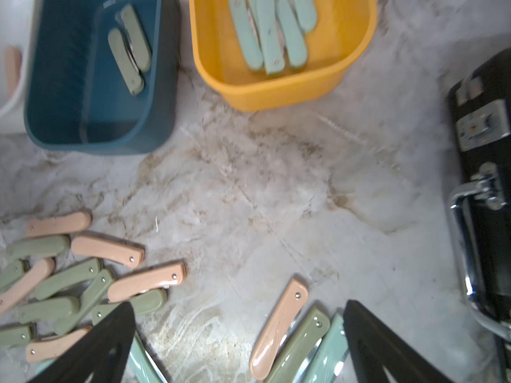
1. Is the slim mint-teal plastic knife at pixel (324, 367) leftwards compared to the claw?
No.
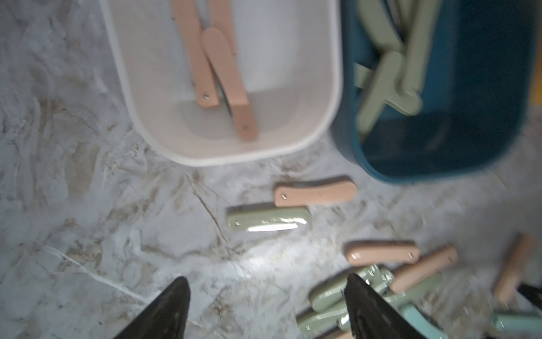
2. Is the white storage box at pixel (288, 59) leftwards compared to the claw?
No.
